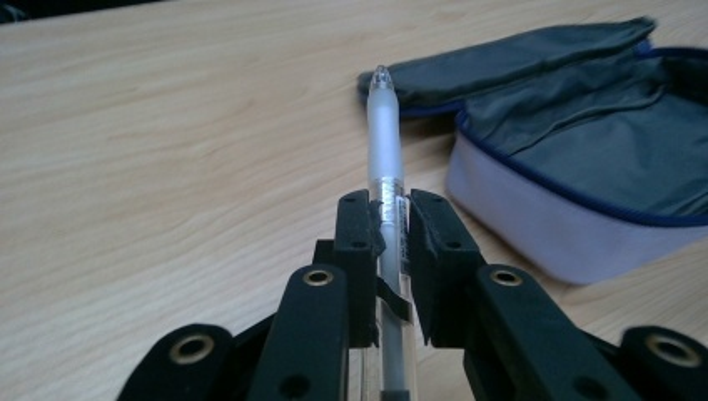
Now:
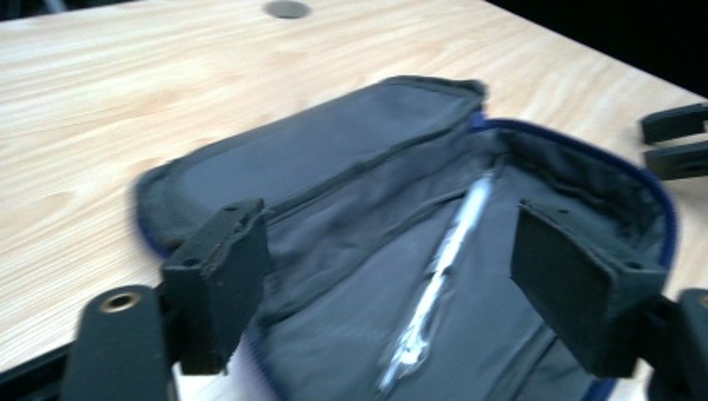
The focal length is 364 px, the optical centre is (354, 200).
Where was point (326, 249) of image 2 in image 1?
[510, 127]
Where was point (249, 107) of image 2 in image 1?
[426, 46]
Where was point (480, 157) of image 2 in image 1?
[640, 85]
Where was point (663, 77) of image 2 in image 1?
out of view
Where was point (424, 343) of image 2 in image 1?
hidden
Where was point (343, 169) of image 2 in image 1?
[530, 66]
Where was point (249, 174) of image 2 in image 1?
[448, 73]
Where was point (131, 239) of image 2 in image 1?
[356, 114]
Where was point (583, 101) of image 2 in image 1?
out of view
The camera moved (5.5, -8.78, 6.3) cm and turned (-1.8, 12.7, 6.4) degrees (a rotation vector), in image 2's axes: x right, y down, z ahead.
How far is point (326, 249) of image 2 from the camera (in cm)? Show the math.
In image 1: (510, 127)
Lens distortion: small
Corrected for the turn = (510, 127) rotated by (1.8, -12.7, -6.4) degrees = (413, 108)
Shift in y = 108 - 249 = -141 px
Pixels from centre = 108 - 200 = -92 px
Depth = (focal length * move down - pixels from centre * move ahead) / shift = (364 * (-8.78) - (-92) * 6.3) / (-141) = (-3195.92 - (-579.6)) / (-141) = -2616.32 / (-141) = 18.6 cm
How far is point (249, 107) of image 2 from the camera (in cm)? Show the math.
In image 1: (426, 46)
Lens distortion: small
Corrected for the turn = (426, 46) rotated by (1.8, -12.7, -6.4) degrees = (327, 32)
Shift in x = 327 - 249 = 78 px
Pixels from centre = 327 - 354 = -27 px
Depth = (focal length * move right - pixels from centre * move ahead) / shift = (364 * 5.5 - (-27) * 6.3) / 78 = (2002 - (-170.1)) / 78 = 2172.1 / 78 = 27.8 cm
